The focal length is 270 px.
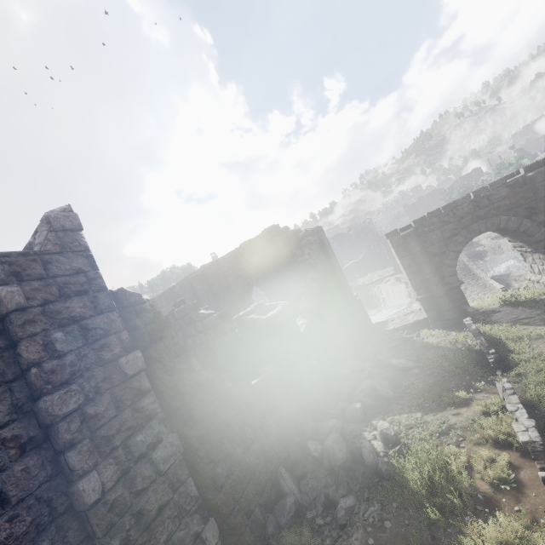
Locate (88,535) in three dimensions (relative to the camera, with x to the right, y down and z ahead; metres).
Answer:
(-2.21, 3.16, 3.28)

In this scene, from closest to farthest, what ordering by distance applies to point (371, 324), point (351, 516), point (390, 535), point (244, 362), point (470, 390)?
point (390, 535) → point (351, 516) → point (470, 390) → point (244, 362) → point (371, 324)

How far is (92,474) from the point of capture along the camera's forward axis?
3.28m

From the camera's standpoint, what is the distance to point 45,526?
3041 millimetres

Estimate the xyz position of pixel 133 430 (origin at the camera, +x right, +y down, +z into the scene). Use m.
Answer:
(-1.99, 2.25, 3.89)

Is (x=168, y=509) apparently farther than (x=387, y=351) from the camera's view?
No

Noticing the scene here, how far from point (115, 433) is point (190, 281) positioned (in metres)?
19.0

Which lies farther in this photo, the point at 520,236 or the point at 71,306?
the point at 520,236

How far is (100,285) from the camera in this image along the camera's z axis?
173 inches

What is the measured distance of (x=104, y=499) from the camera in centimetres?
331

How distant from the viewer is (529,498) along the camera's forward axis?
404 cm

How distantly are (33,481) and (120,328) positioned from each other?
6.47 ft

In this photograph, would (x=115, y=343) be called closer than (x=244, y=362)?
Yes

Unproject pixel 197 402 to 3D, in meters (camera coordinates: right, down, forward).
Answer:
(-1.45, 2.49, 5.23)

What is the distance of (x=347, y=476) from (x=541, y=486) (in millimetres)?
3140

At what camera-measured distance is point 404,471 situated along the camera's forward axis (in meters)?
5.00

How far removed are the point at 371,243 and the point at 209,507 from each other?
5478 centimetres

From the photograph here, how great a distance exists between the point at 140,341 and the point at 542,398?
27.5ft

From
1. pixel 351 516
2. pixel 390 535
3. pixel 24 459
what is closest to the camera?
pixel 24 459

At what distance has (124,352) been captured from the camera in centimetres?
425

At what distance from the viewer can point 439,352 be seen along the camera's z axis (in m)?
10.2

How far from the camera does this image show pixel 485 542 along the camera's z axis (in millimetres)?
3568

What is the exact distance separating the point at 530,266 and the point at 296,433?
15.4 metres
